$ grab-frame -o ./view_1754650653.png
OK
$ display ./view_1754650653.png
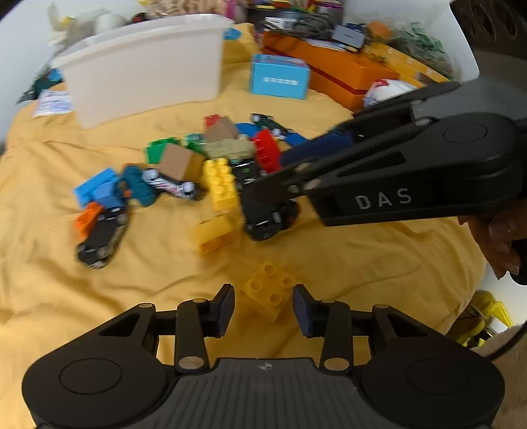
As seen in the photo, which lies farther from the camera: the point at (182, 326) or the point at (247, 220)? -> the point at (247, 220)
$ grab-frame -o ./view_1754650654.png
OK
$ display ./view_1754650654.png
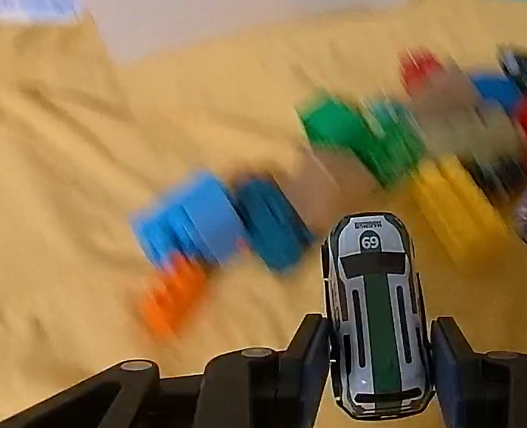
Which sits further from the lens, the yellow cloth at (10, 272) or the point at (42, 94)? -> the point at (42, 94)
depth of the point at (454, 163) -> ~24.8 centimetres
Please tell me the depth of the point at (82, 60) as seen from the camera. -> ~40.4 centimetres
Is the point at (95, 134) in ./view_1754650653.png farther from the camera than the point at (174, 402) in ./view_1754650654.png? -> yes
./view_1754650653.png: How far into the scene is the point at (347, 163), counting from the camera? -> ~10.8 centimetres
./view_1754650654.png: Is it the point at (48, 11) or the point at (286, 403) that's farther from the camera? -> the point at (48, 11)
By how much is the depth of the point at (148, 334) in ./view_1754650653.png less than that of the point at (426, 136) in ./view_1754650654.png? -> 18.9 centimetres
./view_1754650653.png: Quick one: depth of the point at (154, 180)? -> ~21.4 centimetres
